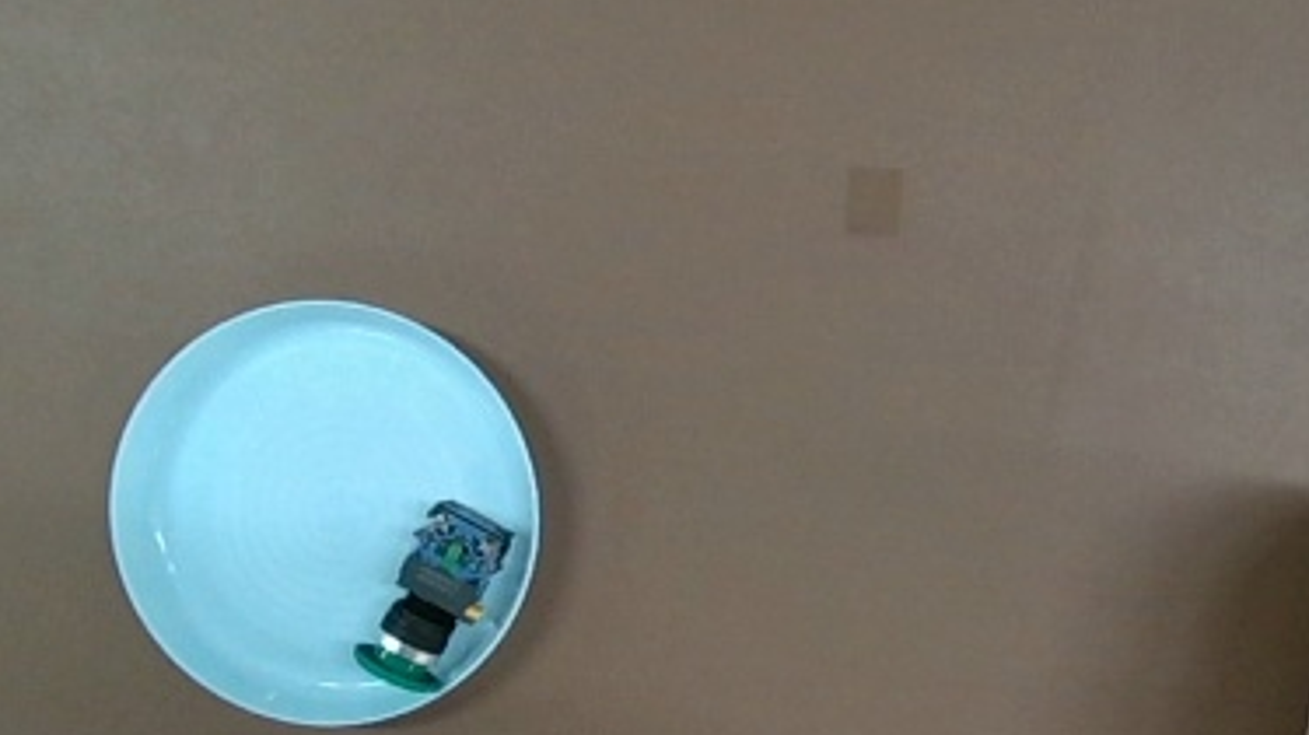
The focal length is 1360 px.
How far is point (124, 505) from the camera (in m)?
0.58
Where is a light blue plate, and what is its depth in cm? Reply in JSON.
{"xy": [299, 439], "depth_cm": 59.8}
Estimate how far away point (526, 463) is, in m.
0.58
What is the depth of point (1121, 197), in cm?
59.8
